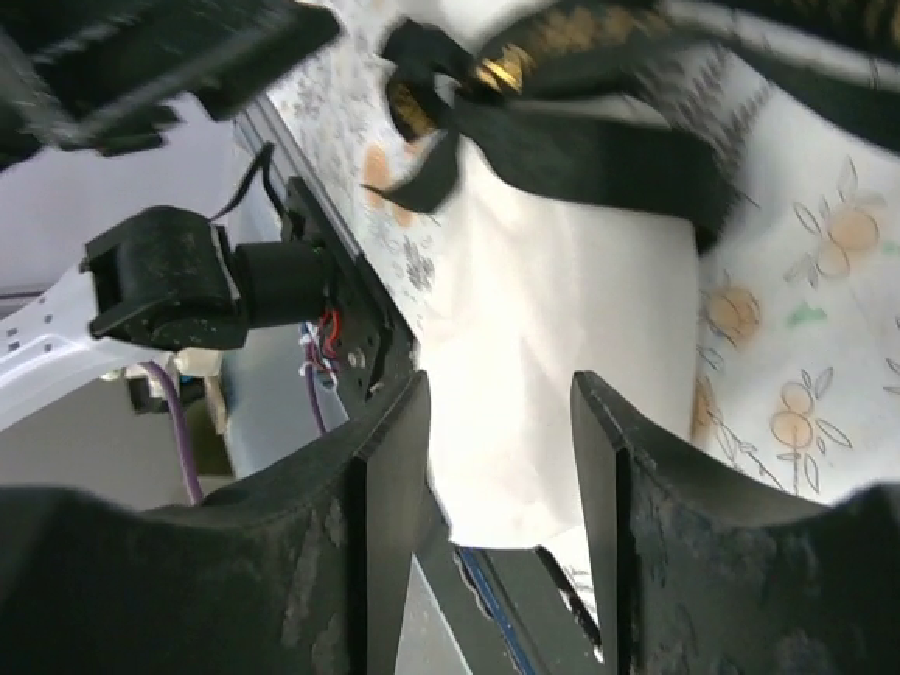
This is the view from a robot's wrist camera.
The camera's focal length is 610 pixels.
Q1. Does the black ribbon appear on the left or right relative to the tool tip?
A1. Right

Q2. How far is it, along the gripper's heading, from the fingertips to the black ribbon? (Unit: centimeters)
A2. About 6.7 cm

